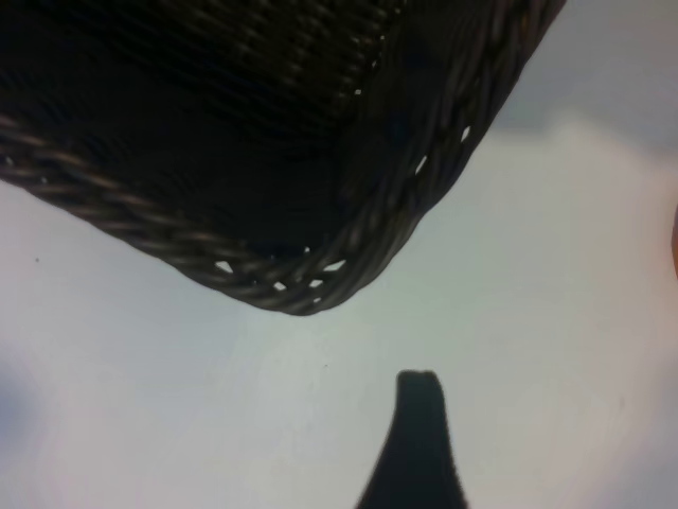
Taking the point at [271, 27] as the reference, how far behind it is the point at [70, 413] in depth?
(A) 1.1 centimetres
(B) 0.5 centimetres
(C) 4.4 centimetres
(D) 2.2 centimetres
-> C
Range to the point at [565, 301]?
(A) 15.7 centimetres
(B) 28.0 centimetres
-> B
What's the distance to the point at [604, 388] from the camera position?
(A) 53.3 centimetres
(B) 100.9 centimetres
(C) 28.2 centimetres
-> C
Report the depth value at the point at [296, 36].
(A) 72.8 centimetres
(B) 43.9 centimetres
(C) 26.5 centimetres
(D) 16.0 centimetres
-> C
